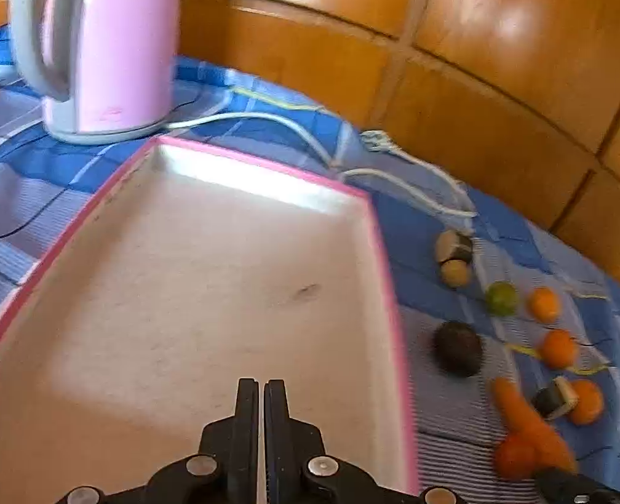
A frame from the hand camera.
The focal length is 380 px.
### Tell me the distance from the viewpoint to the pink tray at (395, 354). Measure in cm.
19.0 centimeters.

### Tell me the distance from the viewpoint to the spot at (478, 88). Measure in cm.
47.0 centimeters.

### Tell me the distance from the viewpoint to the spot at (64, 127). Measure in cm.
28.8 centimeters.

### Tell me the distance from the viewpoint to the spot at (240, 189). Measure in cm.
30.7 centimeters.

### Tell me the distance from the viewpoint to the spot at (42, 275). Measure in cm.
14.7 centimeters.

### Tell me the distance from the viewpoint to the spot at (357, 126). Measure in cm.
52.4 centimeters.

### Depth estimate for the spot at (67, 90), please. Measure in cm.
26.2 centimeters.

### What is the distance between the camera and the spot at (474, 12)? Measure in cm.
40.4 centimeters.

